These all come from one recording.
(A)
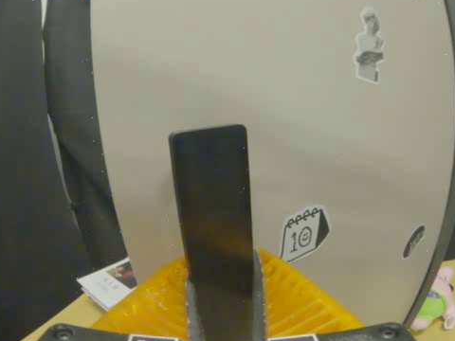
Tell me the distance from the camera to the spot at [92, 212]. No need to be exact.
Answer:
45 inches
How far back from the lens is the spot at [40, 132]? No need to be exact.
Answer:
40 inches
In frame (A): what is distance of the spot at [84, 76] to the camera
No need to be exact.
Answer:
39 inches
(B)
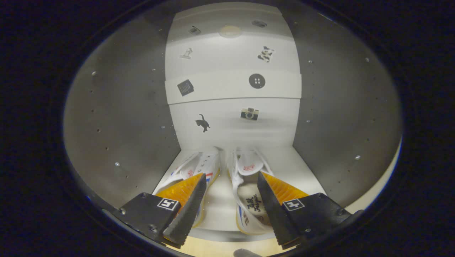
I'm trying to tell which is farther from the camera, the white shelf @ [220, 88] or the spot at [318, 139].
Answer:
the white shelf @ [220, 88]
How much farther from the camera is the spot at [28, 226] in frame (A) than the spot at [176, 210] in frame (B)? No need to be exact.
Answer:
36 inches
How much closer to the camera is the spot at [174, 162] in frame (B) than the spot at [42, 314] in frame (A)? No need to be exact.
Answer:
28 inches
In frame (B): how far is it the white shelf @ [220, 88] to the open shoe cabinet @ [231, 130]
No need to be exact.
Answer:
5 inches
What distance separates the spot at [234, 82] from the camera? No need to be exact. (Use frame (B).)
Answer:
10 inches
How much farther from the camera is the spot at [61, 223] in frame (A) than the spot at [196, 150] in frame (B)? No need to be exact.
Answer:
30 inches
